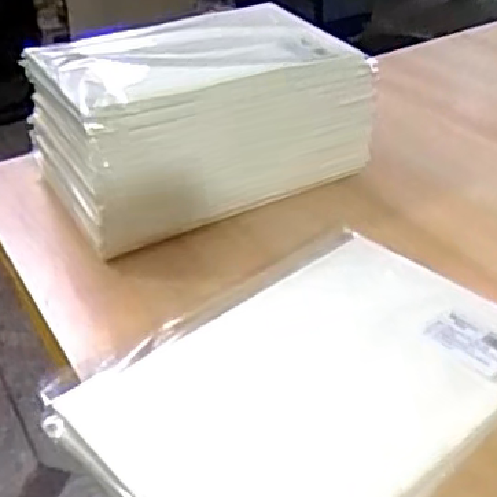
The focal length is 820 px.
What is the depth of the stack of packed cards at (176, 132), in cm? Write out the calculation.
Edge pixels: (35, 156), (375, 87)
Physical span ≈ 33.4 cm
Apparent span = sqrt((375 - 35)^2 + (156 - 87)^2) = 347 px
Distance = focal length * physical span / apparent span = 820 * 33.4 / 347 = 78.9 cm
